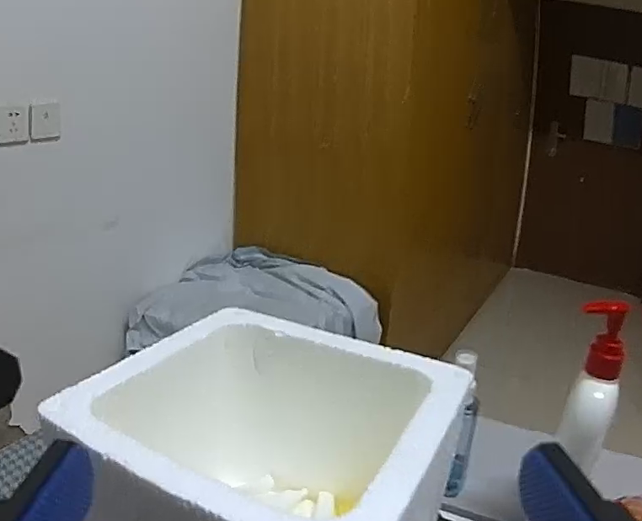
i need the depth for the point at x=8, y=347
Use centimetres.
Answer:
It's roughly 106.0 centimetres from the lens.
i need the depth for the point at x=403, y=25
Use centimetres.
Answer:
It's roughly 130.5 centimetres from the lens.
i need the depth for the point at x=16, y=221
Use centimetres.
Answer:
It's roughly 103.5 centimetres from the lens.
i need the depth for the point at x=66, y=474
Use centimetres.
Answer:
It's roughly 9.1 centimetres from the lens.
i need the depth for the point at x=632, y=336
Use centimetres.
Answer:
It's roughly 260.5 centimetres from the lens.
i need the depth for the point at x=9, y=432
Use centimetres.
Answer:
It's roughly 105.5 centimetres from the lens.
